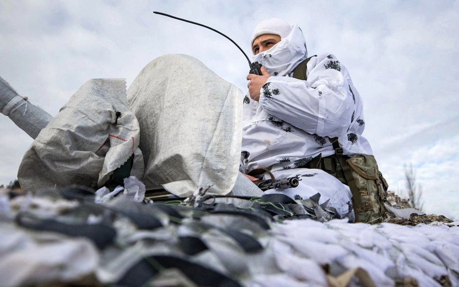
- the camouflage pouch len: 0.31 m
- estimated width of the camouflage pouch: 0.16 m
- the soldier width (real): 0.54 m
